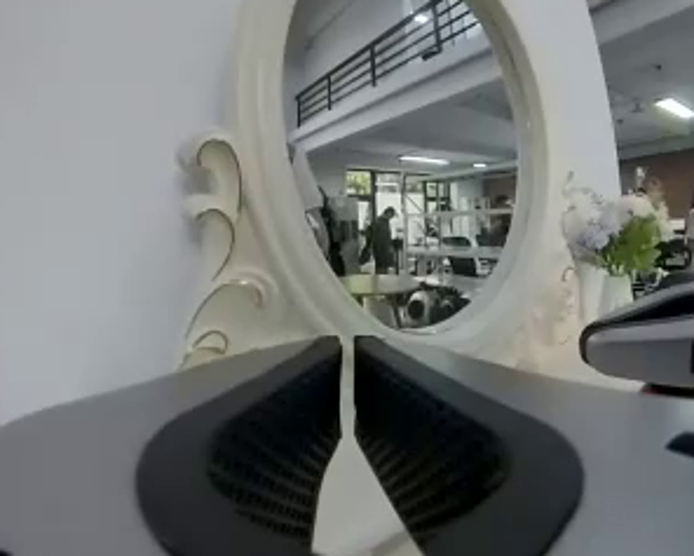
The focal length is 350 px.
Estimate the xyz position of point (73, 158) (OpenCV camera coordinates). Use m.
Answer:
(-0.236, -0.086, 0.247)

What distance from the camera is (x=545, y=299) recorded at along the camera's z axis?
563 mm

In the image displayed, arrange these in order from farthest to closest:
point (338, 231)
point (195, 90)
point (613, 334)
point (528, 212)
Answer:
point (528, 212)
point (338, 231)
point (195, 90)
point (613, 334)

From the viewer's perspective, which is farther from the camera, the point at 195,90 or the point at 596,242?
the point at 596,242

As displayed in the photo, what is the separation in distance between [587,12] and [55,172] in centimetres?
121.1

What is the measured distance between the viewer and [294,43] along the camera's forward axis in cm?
30.9

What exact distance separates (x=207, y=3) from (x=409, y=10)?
314mm

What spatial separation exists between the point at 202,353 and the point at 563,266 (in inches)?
22.67

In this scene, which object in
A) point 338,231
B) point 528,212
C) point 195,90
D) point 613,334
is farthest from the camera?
point 528,212

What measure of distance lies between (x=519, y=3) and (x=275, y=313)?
68.9 centimetres

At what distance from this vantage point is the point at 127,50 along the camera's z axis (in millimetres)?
246

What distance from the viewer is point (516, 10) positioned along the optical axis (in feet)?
1.50

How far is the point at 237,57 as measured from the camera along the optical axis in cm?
27.7

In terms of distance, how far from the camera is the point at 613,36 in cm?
190.4

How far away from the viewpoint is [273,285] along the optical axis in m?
0.33

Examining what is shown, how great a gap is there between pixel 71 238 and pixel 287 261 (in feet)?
0.63

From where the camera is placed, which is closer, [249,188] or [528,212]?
[249,188]

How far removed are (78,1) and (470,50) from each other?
0.57m

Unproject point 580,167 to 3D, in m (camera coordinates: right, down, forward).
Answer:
(0.486, -0.198, 0.630)

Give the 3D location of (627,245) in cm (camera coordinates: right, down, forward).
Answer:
(50.8, -2.6, 55.7)

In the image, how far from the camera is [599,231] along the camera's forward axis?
0.57 m

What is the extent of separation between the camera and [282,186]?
31.5 centimetres

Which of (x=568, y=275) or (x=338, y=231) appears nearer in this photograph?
(x=338, y=231)
